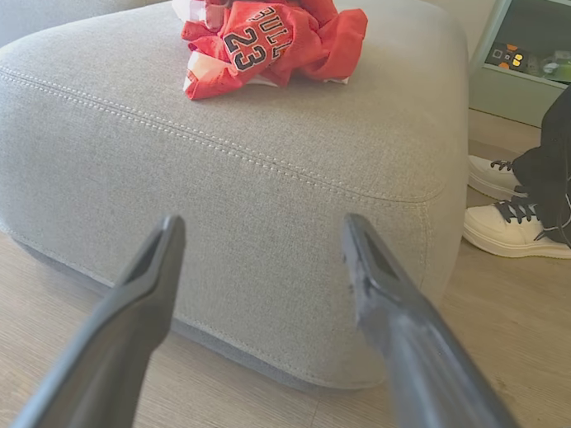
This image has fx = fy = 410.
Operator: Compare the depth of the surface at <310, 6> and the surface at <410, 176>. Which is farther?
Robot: the surface at <310, 6>
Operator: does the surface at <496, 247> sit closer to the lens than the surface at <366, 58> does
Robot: no
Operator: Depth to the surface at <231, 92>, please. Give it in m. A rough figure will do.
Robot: 0.38 meters
